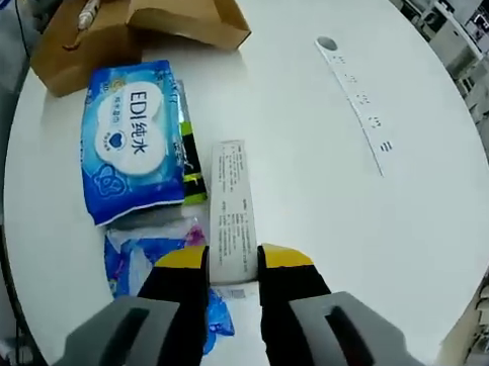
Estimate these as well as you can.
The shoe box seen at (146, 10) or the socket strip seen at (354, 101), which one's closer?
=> I'd say the shoe box.
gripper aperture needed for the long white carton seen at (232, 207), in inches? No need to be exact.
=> About 1 in across.
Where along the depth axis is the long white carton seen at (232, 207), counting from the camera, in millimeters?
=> Roughly 134 mm from the viewpoint.
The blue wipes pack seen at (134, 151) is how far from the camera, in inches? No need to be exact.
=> Around 7 in.
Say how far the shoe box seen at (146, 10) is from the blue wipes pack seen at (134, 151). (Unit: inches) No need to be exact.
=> Looks like 6 in.
